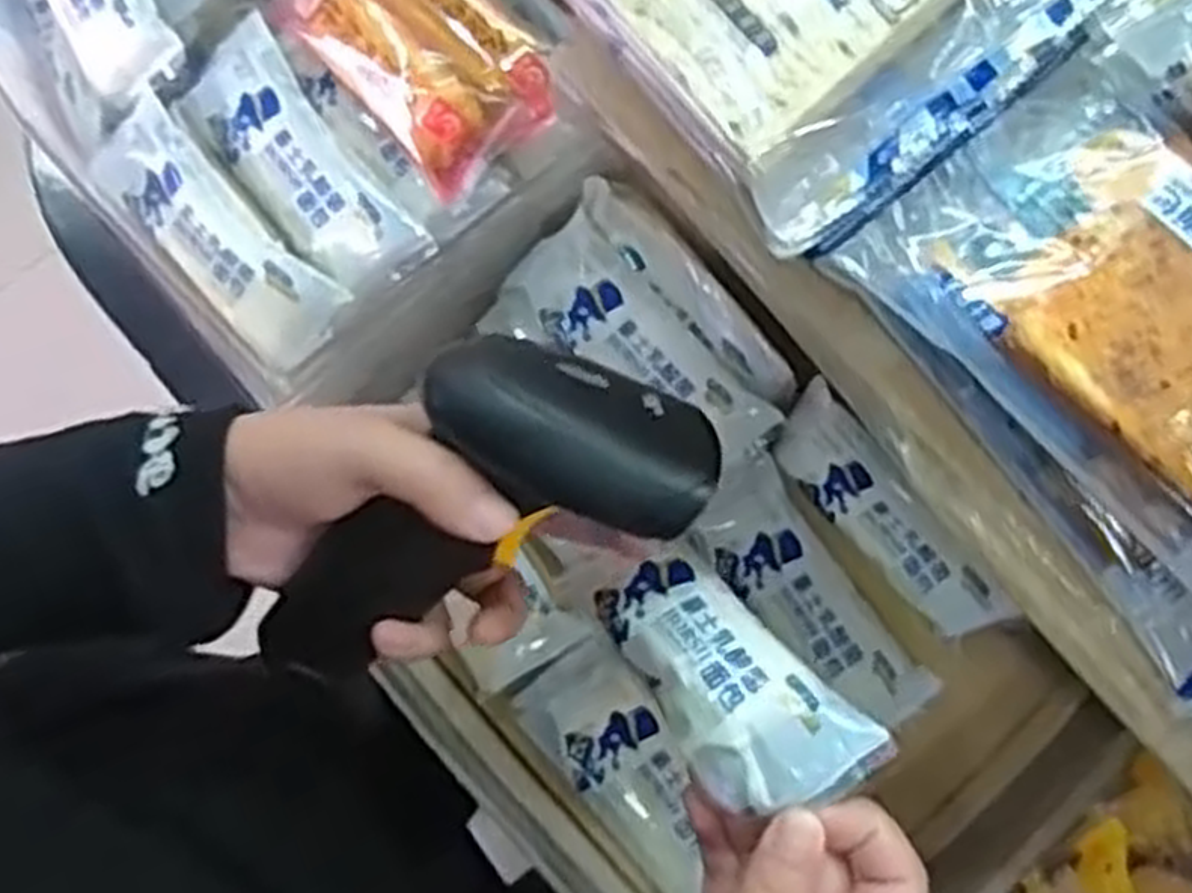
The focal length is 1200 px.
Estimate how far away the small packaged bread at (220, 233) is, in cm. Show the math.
Opposite edges: (114, 130), (321, 343)
Physical size ≈ 11.8 cm
Apparent size = √((321 - 114)² + (343 - 130)²) = 297 px
Distance = focal length × physical size / apparent size = 1200 × 11.8 / 297 = 47.7 cm
